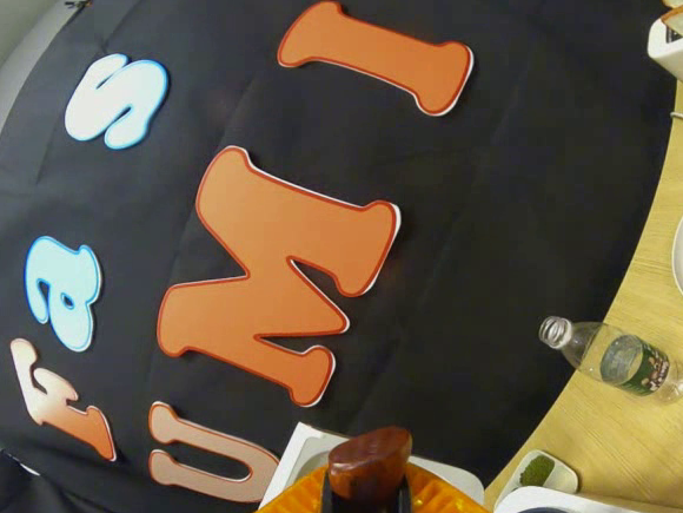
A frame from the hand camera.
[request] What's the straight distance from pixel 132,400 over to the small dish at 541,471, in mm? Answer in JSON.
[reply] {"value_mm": 736}
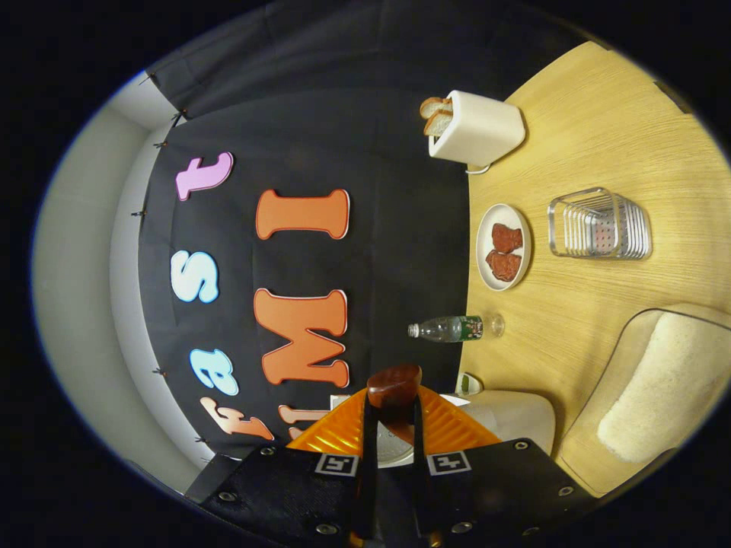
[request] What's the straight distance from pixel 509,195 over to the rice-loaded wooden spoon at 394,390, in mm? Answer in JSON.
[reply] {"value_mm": 502}
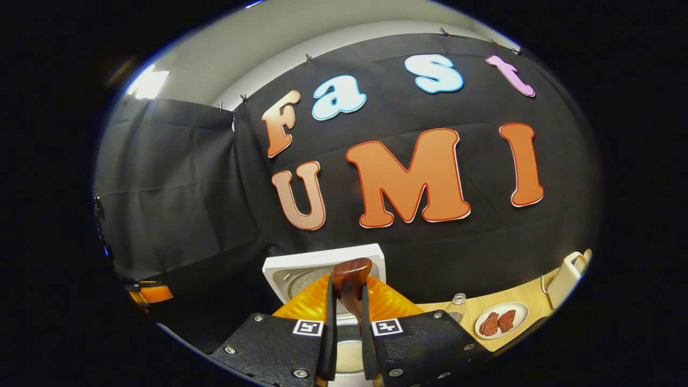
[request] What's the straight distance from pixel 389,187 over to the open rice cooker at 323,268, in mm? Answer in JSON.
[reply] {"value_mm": 345}
